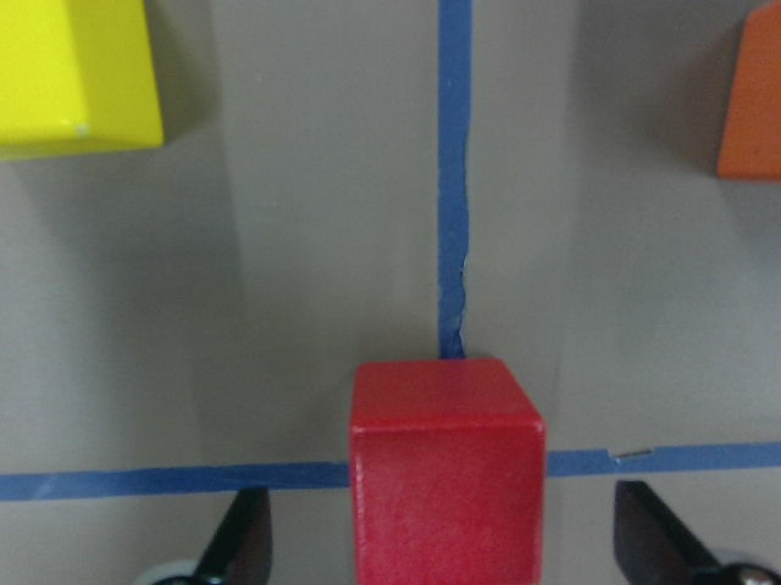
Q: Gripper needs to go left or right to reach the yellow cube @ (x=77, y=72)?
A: left
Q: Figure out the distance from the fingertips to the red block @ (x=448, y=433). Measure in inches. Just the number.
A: 1.0
